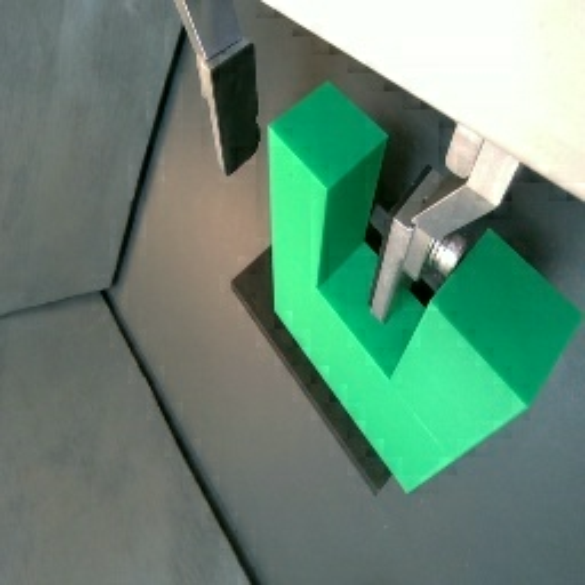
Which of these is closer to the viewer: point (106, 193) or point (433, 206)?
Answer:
point (433, 206)
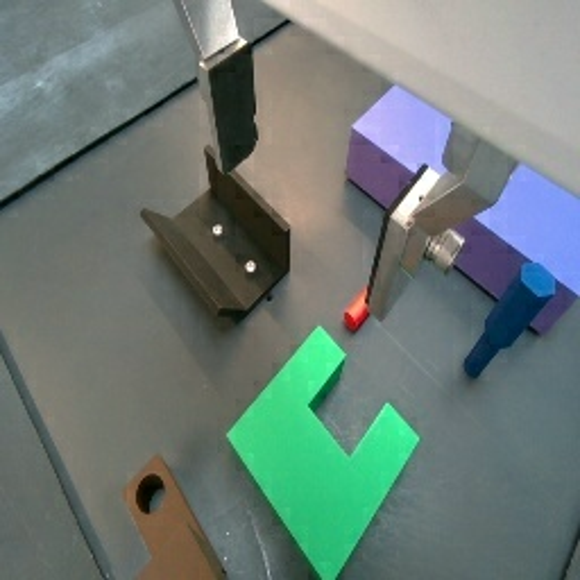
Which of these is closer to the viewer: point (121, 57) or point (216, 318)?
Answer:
point (216, 318)
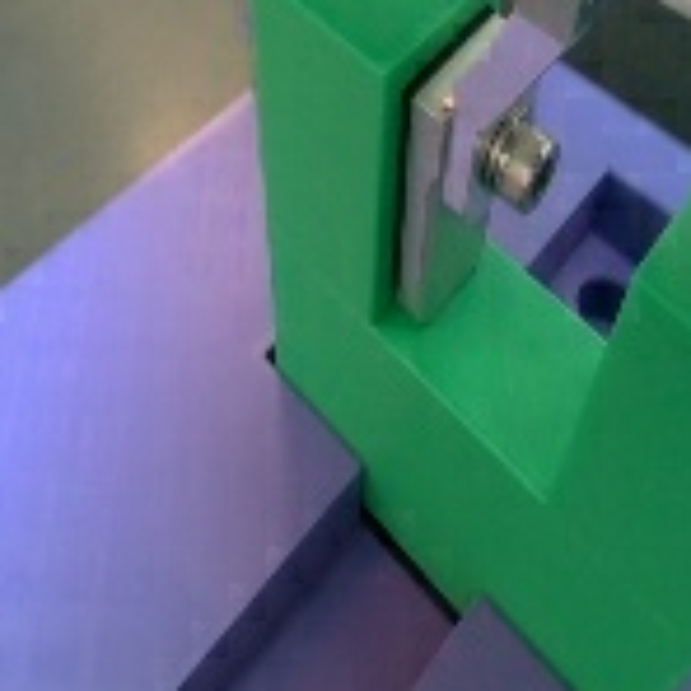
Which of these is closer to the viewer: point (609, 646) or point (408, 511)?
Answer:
point (609, 646)
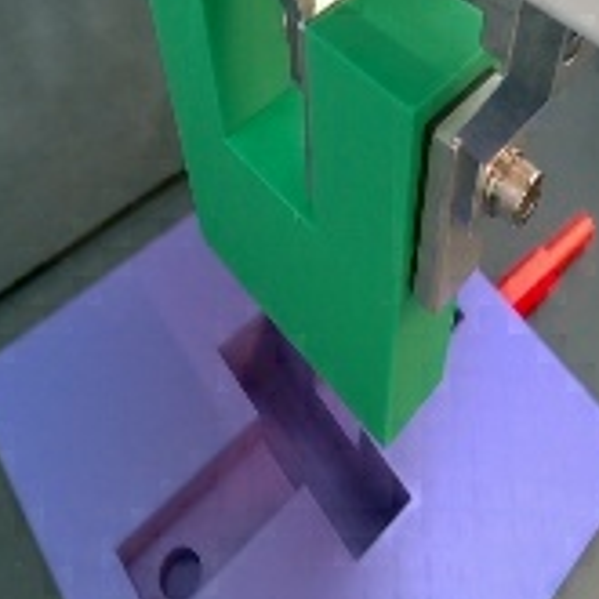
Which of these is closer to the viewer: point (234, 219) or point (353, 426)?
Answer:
point (234, 219)
